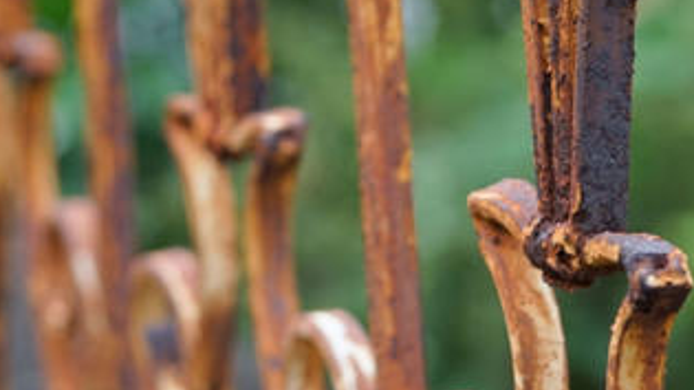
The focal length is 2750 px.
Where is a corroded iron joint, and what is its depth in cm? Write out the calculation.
Pixel: (609, 258)
Opposite edges: (525, 241), (690, 280)
Apparent size = √((690 - 525)² + (280 - 241)²) = 170 px
Physical size ≈ 4.3 cm
Distance = focal length · physical size / apparent size = 2750 · 4.3 / 170 = 69.6 cm
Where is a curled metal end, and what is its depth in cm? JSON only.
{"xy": [166, 329], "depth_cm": 94.1}
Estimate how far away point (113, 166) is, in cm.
96.8
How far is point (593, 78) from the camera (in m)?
0.702
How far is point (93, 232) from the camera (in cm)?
100.3
